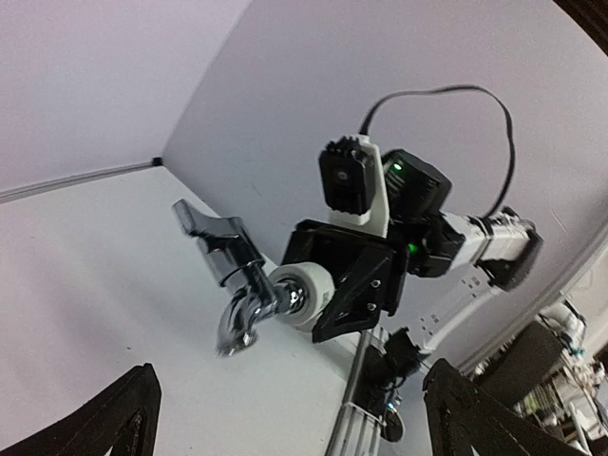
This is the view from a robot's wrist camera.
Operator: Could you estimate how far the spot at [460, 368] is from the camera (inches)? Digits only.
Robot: 29.8
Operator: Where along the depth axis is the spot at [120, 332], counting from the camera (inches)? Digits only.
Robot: 16.3
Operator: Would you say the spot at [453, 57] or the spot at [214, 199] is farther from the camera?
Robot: spot at [214, 199]
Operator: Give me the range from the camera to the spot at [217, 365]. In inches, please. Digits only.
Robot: 18.8
